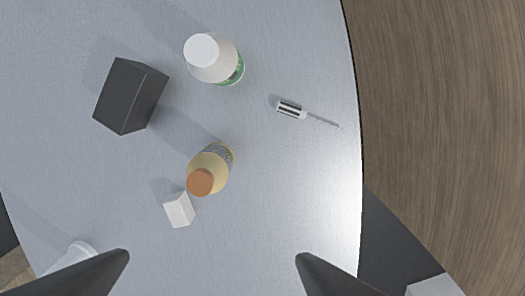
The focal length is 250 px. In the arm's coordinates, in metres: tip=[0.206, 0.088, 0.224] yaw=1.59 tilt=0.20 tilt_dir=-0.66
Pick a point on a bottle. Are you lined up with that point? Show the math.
Bottle: at (209, 169)
Spot straight below the gripper: (250, 141)
Error right in the picture ≈ -0.039 m
Error up in the picture ≈ -0.014 m
Picture right, in the arm's axes = (cos(yaw), sin(yaw)) = (cos(1.59), sin(1.59)) = (-0.019, 1.000)
Picture up, in the arm's axes = (-sin(yaw), cos(yaw)) = (-1.000, -0.019)
Move = error right * picture right + error up * picture up = -0.039 * (-0.019, 1.000) + (-0.014) * (-1.000, -0.019) = (0.015, -0.039) m
New position = tip + move = (0.206, 0.088) + (0.015, -0.039) = (0.221, 0.049) m
Length of the move = sqrt(0.015^2 + (-0.039)^2) = 0.042 m
Lined up (within 0.02 m)? 0.042 >= 0.02, so no
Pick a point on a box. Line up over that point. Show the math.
Box: at (128, 96)
Spot straight below the gripper: (250, 141)
Error right in the picture ≈ -0.148 m
Error up in the picture ≈ 0.072 m
Picture right, in the arm's axes = (cos(yaw), sin(yaw)) = (cos(1.59), sin(1.59)) = (-0.019, 1.000)
Picture up, in the arm's axes = (-sin(yaw), cos(yaw)) = (-1.000, -0.019)
Move = error right * picture right + error up * picture up = -0.148 * (-0.019, 1.000) + 0.072 * (-1.000, -0.019) = (-0.069, -0.149) m
New position = tip + move = (0.206, 0.088) + (-0.069, -0.149) = (0.137, -0.061) m
Length of the move = sqrt((-0.069)^2 + (-0.149)^2) = 0.164 m
Lined up to begin with (within 0.02 m)? 0.164 >= 0.02, so no
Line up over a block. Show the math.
Block: at (179, 209)
Spot straight below the gripper: (250, 141)
Error right in the picture ≈ -0.102 m
Error up in the picture ≈ -0.096 m
Picture right, in the arm's axes = (cos(yaw), sin(yaw)) = (cos(1.59), sin(1.59)) = (-0.019, 1.000)
Picture up, in the arm's axes = (-sin(yaw), cos(yaw)) = (-1.000, -0.019)
Move = error right * picture right + error up * picture up = -0.102 * (-0.019, 1.000) + (-0.096) * (-1.000, -0.019) = (0.098, -0.100) m
New position = tip + move = (0.206, 0.088) + (0.098, -0.100) = (0.304, -0.012) m
Length of the move = sqrt(0.098^2 + (-0.100)^2) = 0.140 m
Lined up to begin with (within 0.02 m)? 0.140 >= 0.02, so no
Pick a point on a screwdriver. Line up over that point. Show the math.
Screwdriver: at (296, 112)
Spot straight below the gripper: (250, 141)
Error right in the picture ≈ 0.066 m
Error up in the picture ≈ 0.047 m
Picture right, in the arm's axes = (cos(yaw), sin(yaw)) = (cos(1.59), sin(1.59)) = (-0.019, 1.000)
Picture up, in the arm's axes = (-sin(yaw), cos(yaw)) = (-1.000, -0.019)
Move = error right * picture right + error up * picture up = 0.066 * (-0.019, 1.000) + 0.047 * (-1.000, -0.019) = (-0.048, 0.065) m
New position = tip + move = (0.206, 0.088) + (-0.048, 0.065) = (0.158, 0.153) m
Length of the move = sqrt((-0.048)^2 + 0.065^2) = 0.081 m
Lined up to begin with (within 0.02 m)? 0.081 >= 0.02, so no
